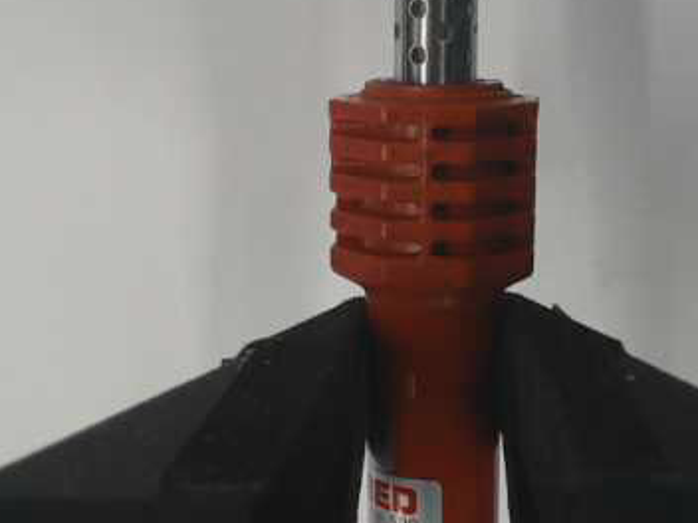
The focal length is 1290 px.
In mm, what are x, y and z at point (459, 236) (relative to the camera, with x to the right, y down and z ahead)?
(12, -3, 144)

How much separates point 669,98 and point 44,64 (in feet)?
0.34

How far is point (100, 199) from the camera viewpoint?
0.22 metres

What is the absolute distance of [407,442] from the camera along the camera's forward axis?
152mm

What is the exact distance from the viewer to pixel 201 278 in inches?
9.03

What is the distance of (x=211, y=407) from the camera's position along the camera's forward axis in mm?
106

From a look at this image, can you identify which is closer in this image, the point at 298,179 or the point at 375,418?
the point at 375,418

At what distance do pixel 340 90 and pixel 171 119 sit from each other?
0.03 meters

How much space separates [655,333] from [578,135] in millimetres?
42

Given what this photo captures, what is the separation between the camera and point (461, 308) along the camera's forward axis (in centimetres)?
14.8

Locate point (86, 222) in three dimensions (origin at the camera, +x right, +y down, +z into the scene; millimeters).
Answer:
(-45, -7, 225)

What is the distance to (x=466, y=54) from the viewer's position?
151mm

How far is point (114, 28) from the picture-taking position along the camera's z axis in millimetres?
210

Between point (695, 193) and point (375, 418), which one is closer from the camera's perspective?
point (375, 418)

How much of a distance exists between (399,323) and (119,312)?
0.10 m

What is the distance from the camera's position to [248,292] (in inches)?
9.08

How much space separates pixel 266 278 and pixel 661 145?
7.3 cm

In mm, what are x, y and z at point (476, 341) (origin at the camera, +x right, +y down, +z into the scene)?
(15, 9, 149)

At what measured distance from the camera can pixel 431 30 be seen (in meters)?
0.15

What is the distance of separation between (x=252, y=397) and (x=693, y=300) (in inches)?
5.59

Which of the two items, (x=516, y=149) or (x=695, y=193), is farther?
(x=695, y=193)
